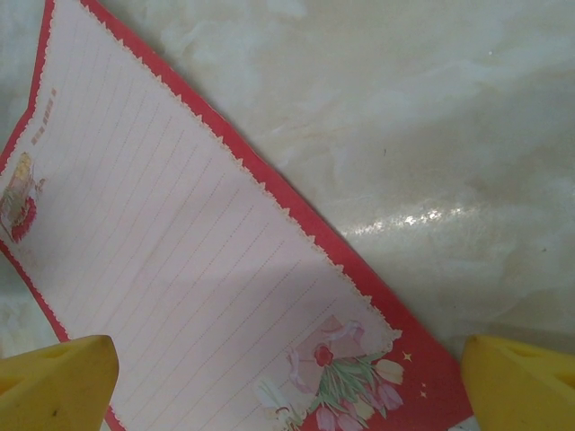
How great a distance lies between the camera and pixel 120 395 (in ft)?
0.596

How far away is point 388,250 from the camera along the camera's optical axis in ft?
0.355

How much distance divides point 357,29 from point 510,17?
0.041 m

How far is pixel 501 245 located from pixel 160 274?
0.137 meters

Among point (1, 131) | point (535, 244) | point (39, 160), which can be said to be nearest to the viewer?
point (535, 244)

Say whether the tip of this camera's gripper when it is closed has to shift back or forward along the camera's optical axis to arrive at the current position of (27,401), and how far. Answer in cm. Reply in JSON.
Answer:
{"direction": "back", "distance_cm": 3.0}

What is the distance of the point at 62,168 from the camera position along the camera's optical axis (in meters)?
0.201

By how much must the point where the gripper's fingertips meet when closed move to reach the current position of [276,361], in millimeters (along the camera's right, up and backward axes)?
(-5, -18, -39)

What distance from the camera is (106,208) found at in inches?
7.14

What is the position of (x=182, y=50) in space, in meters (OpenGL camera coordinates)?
(-0.044, 0.070, -0.147)

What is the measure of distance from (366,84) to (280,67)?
0.107 ft

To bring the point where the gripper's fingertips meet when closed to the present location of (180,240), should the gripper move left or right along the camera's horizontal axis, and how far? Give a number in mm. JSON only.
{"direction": "left", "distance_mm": 48}

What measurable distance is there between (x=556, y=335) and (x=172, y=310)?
14.1 cm

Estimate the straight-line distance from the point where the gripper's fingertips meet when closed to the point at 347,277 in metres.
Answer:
0.033

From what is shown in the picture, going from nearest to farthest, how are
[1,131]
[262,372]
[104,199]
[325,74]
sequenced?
[325,74] < [262,372] < [104,199] < [1,131]

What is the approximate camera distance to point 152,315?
6.62 inches

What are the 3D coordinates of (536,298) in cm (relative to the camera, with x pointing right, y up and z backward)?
(6.4, -2.0, -8.9)

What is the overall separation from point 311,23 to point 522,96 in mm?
68

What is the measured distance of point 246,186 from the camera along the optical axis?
13.4 centimetres

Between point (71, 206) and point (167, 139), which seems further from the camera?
point (71, 206)

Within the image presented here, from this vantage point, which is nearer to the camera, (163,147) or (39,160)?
(163,147)

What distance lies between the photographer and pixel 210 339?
0.149 m

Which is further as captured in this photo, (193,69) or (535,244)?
(193,69)

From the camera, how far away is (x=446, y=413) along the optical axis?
0.335ft

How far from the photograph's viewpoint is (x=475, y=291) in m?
0.096

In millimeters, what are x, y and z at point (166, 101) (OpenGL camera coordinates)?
(-53, 51, -153)

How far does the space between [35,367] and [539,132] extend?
0.416 ft
